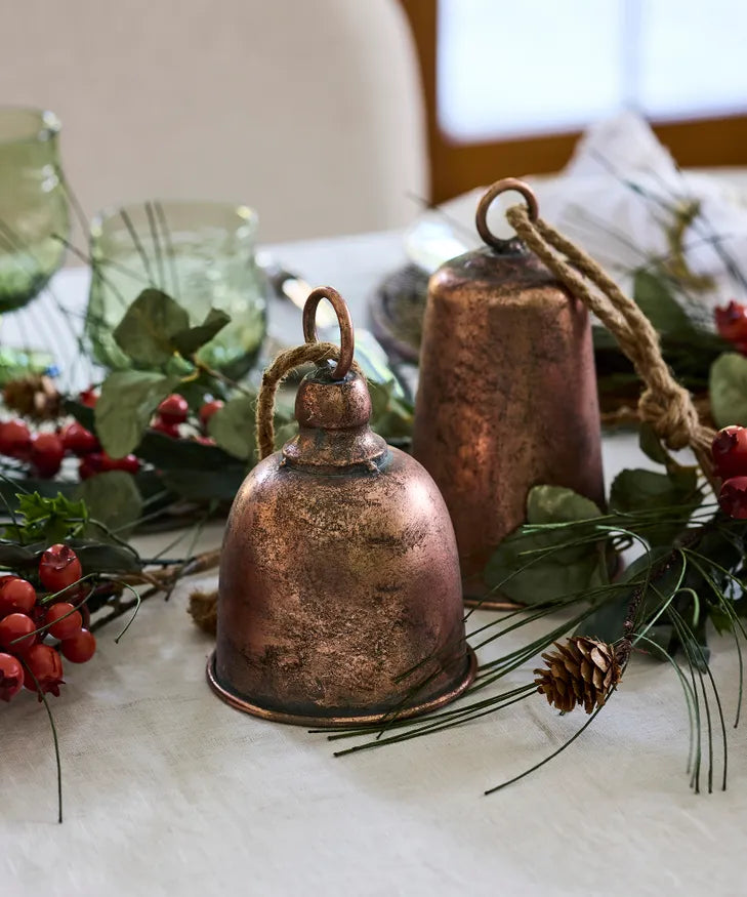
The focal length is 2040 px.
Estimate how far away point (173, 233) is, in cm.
113.8
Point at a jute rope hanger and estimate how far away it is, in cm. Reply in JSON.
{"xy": [616, 320], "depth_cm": 86.1}
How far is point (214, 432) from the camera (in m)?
0.906
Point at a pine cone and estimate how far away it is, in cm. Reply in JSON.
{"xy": [579, 674], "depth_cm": 71.8}
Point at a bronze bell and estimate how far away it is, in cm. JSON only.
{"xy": [337, 570], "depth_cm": 74.8}
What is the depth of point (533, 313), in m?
0.845
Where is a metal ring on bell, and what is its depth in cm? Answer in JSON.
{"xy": [340, 320], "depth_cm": 74.0}
